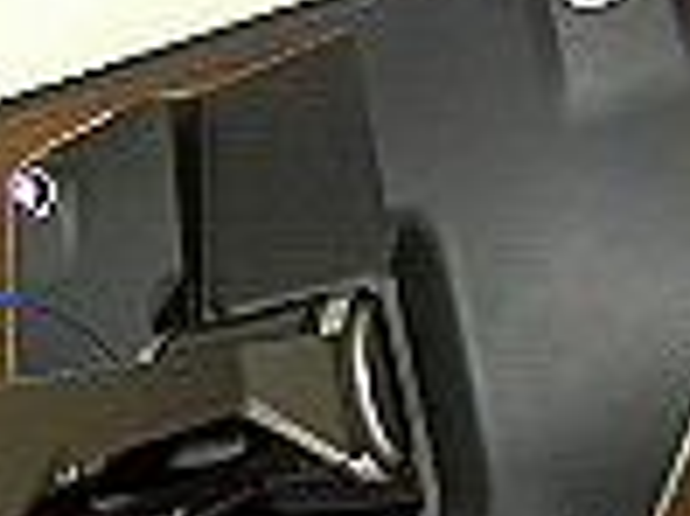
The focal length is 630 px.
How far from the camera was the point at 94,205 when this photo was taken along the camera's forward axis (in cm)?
60.4

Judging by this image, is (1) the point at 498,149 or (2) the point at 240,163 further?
(2) the point at 240,163

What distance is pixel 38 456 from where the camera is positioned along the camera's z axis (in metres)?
0.189

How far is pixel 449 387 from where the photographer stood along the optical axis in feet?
1.412

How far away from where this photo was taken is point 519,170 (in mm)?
445

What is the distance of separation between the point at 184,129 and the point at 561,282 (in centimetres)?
36.7

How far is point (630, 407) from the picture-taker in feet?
1.288

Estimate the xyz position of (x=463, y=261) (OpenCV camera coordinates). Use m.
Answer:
(0.081, 0.003, 0.444)

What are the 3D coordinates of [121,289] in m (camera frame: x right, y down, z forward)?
(-0.208, 0.029, 0.573)

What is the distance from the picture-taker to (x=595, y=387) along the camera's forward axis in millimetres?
402

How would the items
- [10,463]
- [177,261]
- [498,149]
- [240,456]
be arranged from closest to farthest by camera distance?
[10,463], [240,456], [498,149], [177,261]

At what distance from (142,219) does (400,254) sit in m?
0.258

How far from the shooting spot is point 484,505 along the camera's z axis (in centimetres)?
41.0

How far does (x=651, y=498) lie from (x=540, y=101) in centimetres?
26.2

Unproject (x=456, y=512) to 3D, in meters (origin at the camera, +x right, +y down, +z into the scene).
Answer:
(0.072, 0.167, 0.414)

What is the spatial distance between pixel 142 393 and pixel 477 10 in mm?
374

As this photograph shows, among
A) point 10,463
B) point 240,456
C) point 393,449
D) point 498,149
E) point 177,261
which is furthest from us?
point 177,261

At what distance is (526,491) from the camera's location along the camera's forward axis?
1.323ft

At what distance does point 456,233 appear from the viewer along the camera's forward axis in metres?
0.450

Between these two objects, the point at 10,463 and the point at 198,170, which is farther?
the point at 198,170

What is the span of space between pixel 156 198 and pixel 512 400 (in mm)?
354

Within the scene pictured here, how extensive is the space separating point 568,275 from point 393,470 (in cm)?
16.9

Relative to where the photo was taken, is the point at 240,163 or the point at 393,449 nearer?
the point at 393,449
